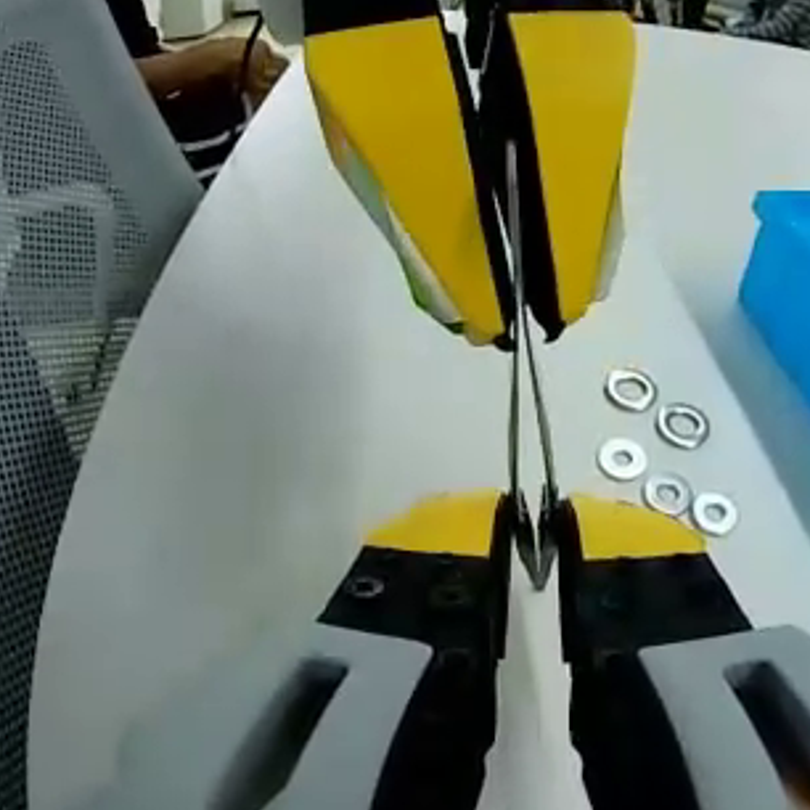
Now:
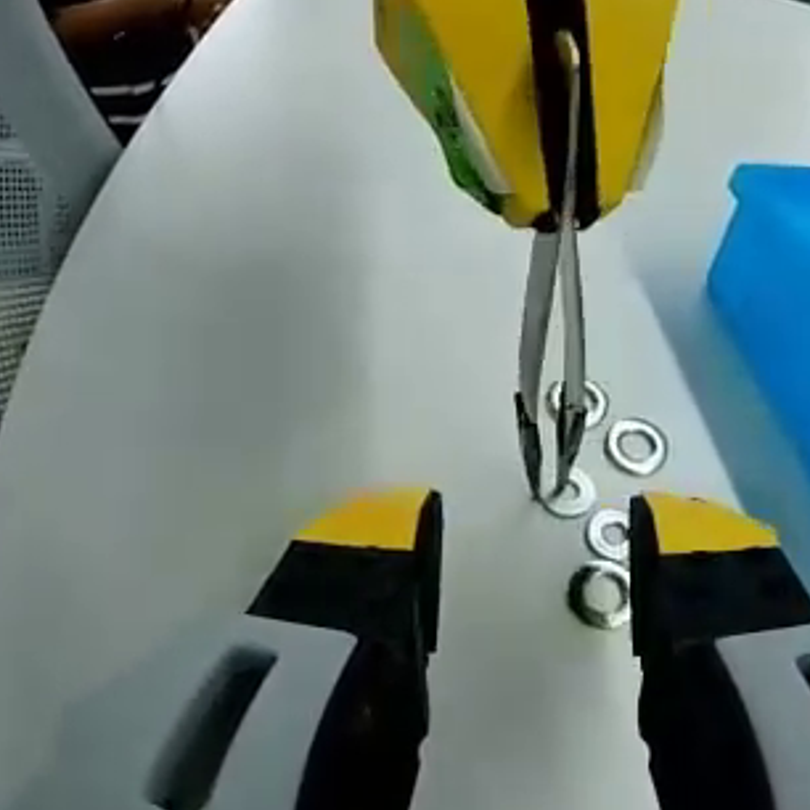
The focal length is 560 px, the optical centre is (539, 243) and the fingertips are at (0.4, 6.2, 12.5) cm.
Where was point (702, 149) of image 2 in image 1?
[727, 180]
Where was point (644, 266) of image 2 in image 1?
[679, 274]
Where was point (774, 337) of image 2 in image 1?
[797, 331]
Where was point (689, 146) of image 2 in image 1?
[714, 177]
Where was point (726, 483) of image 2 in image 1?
[761, 456]
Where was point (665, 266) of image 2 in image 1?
[698, 275]
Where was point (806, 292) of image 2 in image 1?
out of view
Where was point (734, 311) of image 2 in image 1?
[763, 314]
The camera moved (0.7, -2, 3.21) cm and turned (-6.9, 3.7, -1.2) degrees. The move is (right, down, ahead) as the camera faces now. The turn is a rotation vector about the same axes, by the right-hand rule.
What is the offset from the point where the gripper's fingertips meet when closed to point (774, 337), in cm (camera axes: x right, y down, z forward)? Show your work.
Match in image 1: (797, 331)
Lens distortion: noticeable, but triangulation still works here
Without the rotation = (797, 331) rotated by (6.9, -3.7, 1.2) degrees = (750, 266)
Parallax in y = 266 - 337 = -71 px
Pixels from centre = 266 - 243 = 23 px
Depth = (focal length * move down - pixels from centre * move ahead) / parallax = (560 * (-2) - 23 * 3.21) / (-71) = (-1120 - 73.83) / (-71) = -1193.83 / (-71) = 16.8 cm
Right of the camera ~ 7.6 cm
Down from the camera ~ 3.0 cm
From the fingertips = (right, down, depth) - fingertips = (7.6, 3.0, 16.8) - (0.4, 6.2, 12.5) = (7.2, -3.2, 4.3) cm
If I closed now, would that point be between the fingertips? no
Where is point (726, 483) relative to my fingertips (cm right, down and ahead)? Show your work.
Match in image 1: (761, 456)
Lens distortion: noticeable, but triangulation still works here
Without the rotation = (761, 456) rotated by (6.9, -3.7, 1.2) degrees = (709, 382)
Parallax in y = 382 - 483 = -101 px
Pixels from centre = 382 - 243 = 139 px
Depth = (focal length * move down - pixels from centre * move ahead) / parallax = (560 * (-2) - 139 * 3.21) / (-101) = (-1120 - 446.19) / (-101) = -1566.19 / (-101) = 15.5 cm
Right of the camera ~ 5.8 cm
Down from the camera ~ 7.4 cm
From the fingertips = (right, down, depth) - fingertips = (5.8, 7.4, 15.5) - (0.4, 6.2, 12.5) = (5.4, 1.2, 3.0) cm
If I closed now, would that point be between the fingertips? no
